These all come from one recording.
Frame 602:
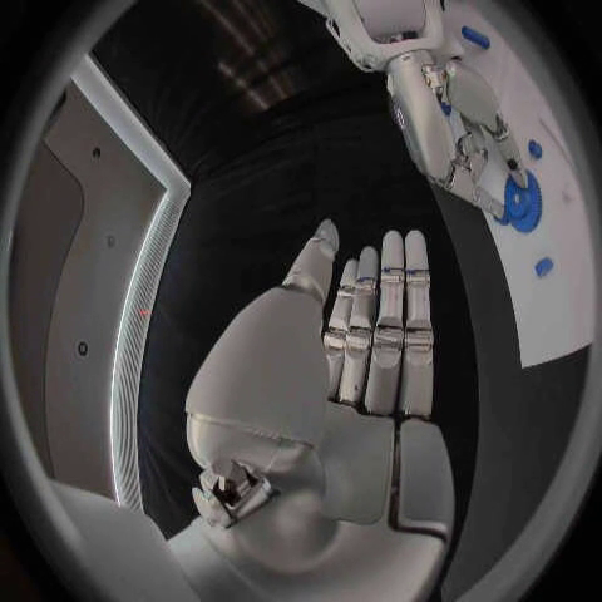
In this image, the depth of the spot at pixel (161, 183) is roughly 1.021m.
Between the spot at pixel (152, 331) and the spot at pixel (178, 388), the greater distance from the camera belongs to the spot at pixel (152, 331).
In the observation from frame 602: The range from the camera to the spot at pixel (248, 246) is 0.849m.
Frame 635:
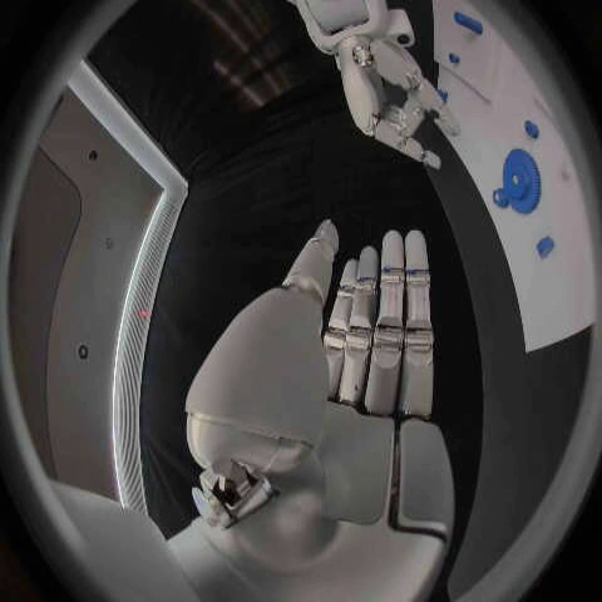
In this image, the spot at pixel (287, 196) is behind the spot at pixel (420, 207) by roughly 0.245m.
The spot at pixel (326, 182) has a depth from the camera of 0.791m.
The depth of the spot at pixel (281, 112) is 1.048m.
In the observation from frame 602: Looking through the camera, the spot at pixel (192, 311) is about 0.847m away.
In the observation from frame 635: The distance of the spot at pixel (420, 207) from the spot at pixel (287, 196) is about 0.651m.
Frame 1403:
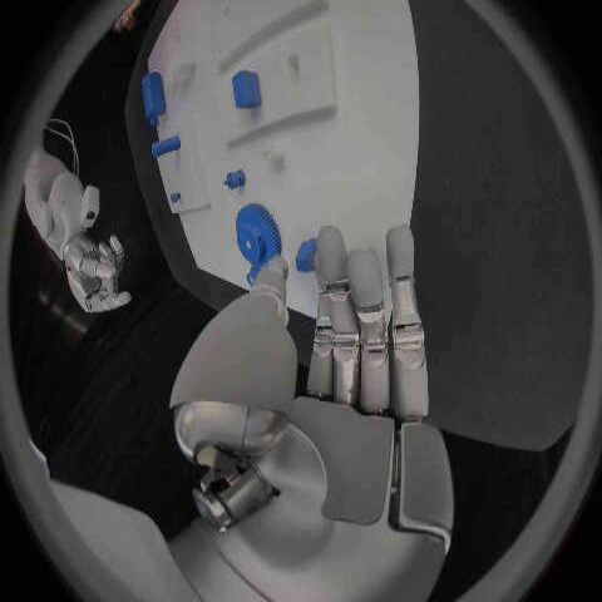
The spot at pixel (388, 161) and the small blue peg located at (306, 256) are 0.087m apart.
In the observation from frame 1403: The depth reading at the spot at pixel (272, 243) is 0.171m.
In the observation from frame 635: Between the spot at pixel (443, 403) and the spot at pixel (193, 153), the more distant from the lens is the spot at pixel (193, 153).
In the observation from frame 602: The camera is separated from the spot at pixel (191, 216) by 1.176m.
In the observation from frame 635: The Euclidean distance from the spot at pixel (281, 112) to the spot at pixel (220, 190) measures 0.705m.
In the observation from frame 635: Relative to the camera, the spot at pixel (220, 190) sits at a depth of 1.107m.
